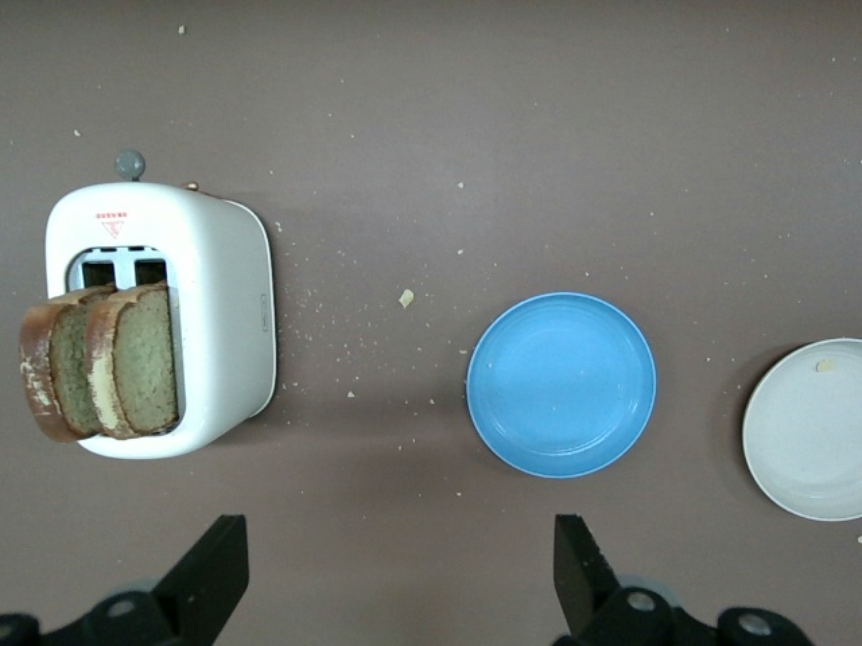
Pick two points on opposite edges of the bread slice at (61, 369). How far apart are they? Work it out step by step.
Actual span ≈ 10.3 cm
Opposite edges: (55, 440), (68, 293)
Span in the image = √((68 − 55)² + (440 − 293)²) = 148 px
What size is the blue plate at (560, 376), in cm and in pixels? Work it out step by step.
Actual span ≈ 19.7 cm
Opposite edges: (468, 384), (655, 384)
Span in the image = 655 − 468 = 187 px
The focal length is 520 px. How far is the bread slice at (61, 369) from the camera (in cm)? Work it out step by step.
Distance = focal length × actual span ÷ span in the image = 520 × 10.3 ÷ 148 = 36.2 cm
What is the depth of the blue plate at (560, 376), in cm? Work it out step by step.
Distance = focal length × actual span ÷ span in the image = 520 × 19.7 ÷ 187 = 54.8 cm
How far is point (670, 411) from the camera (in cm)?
57.2
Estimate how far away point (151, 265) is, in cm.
41.6
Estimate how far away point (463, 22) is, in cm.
53.2
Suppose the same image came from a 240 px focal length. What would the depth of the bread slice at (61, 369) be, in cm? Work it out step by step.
Distance = focal length × actual span ÷ span in the image = 240 × 10.3 ÷ 148 = 16.7 cm
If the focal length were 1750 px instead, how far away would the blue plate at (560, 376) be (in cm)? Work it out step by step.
Distance = focal length × actual span ÷ span in the image = 1750 × 19.7 ÷ 187 = 184.4 cm
